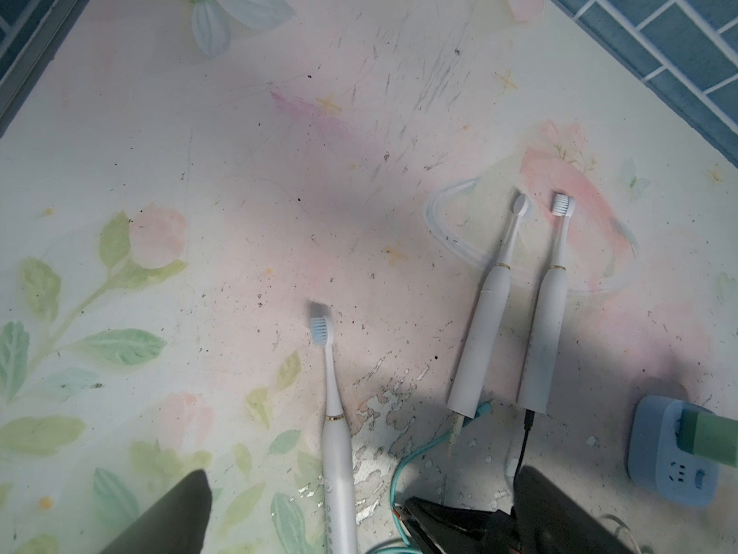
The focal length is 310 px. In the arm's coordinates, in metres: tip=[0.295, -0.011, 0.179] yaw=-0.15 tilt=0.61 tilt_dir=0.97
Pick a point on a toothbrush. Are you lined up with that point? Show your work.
Toothbrush: pixel (465, 393)
Going straight down, the gripper lands at: (303, 377)
Offset right in the image ≈ 0.147 m
Offset up in the image ≈ -0.019 m
Image right, in the arm's axes = (cos(yaw), sin(yaw)) = (cos(-0.15), sin(-0.15)) = (0.989, -0.149)
Image up, in the arm's axes = (-sin(yaw), cos(yaw)) = (0.149, 0.989)
Move = offset right × image right + offset up × image up = 0.147 × (0.989, -0.149) + (-0.019) × (0.149, 0.989) = (0.143, -0.041) m
New position = tip + move = (0.295, -0.011) + (0.143, -0.041) = (0.438, -0.052) m
Length of the move = √(0.143² + (-0.041)²) = 0.149 m
Lined up (within 0.02 m)? 0.149 ≥ 0.02, so no
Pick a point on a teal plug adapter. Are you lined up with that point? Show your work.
Teal plug adapter: pixel (711, 437)
Going straight down, the gripper lands at: (303, 377)
Offset right in the image ≈ 0.382 m
Offset up in the image ≈ -0.062 m
Image right, in the arm's axes = (cos(yaw), sin(yaw)) = (cos(-0.15), sin(-0.15)) = (0.989, -0.149)
Image up, in the arm's axes = (-sin(yaw), cos(yaw)) = (0.149, 0.989)
Move = offset right × image right + offset up × image up = 0.382 × (0.989, -0.149) + (-0.062) × (0.149, 0.989) = (0.369, -0.118) m
New position = tip + move = (0.295, -0.011) + (0.369, -0.118) = (0.664, -0.129) m
Length of the move = √(0.369² + (-0.118)²) = 0.387 m
Lined up (within 0.02 m)? 0.387 ≥ 0.02, so no
